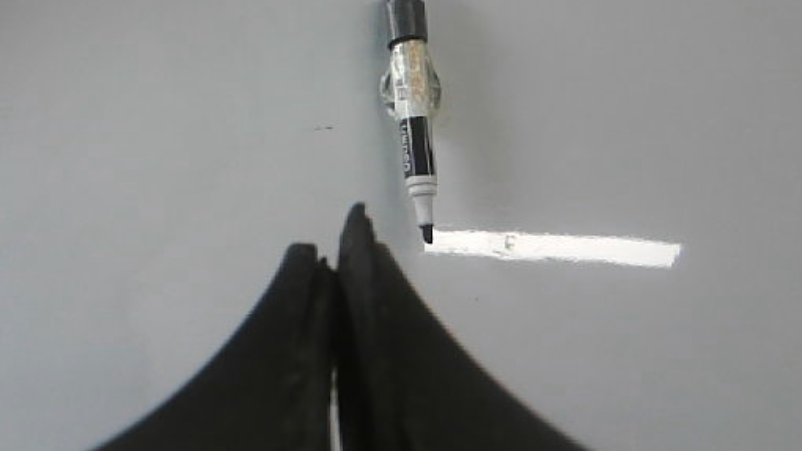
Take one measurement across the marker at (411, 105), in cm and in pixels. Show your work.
Real size ≈ 2.7 cm
Endpoints: (384, 105), (439, 105)
Size in the image = 439 - 384 = 55 px
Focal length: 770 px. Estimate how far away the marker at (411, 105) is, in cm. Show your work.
Distance = focal length * real size / size in the image = 770 * 2.7 / 55 = 37.8 cm
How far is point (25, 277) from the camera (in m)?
0.376
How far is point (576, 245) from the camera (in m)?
0.369
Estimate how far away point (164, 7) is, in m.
0.407
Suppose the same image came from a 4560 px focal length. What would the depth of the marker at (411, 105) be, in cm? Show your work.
Distance = focal length * real size / size in the image = 4560 * 2.7 / 55 = 223.9 cm
